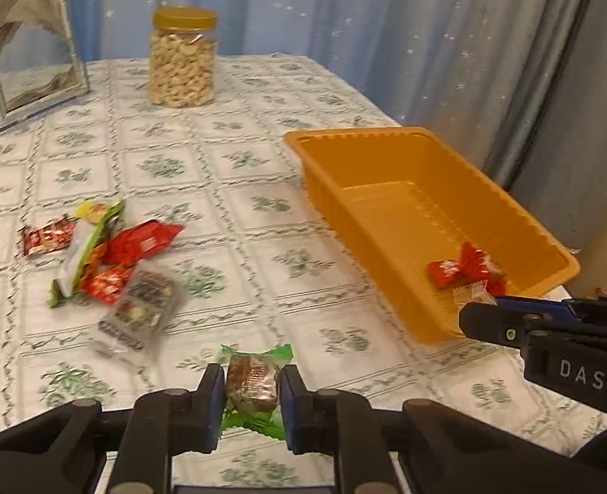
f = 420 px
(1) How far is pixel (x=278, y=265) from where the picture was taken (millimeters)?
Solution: ~359mm
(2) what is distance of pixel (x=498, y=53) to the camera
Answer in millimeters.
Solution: ~1135mm
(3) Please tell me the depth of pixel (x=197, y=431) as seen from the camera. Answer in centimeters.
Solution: ~8.8cm
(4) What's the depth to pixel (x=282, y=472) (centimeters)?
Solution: ~22.6cm
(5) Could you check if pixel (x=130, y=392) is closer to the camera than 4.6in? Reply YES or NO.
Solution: NO
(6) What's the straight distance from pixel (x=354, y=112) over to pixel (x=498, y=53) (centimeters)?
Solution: ~84.4cm
